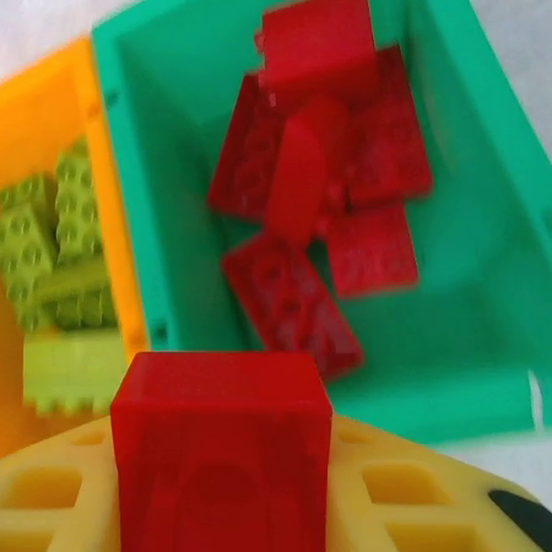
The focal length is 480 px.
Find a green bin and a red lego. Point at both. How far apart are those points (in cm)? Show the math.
Green bin: pixel (496, 330), depth ≈ 18.4 cm
Red lego: pixel (223, 434), depth ≈ 6.5 cm
Difference across the image ≈ 10.7 cm
Depth difference = 18.4 - 6.5 = 11.9 cm
Straight-line distance = √(difference across the image² + depth difference²) = √(10.7² + 11.9²) = 16.0 cm
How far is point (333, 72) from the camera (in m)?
0.17
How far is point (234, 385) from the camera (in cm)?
6.9
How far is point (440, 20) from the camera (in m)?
0.14
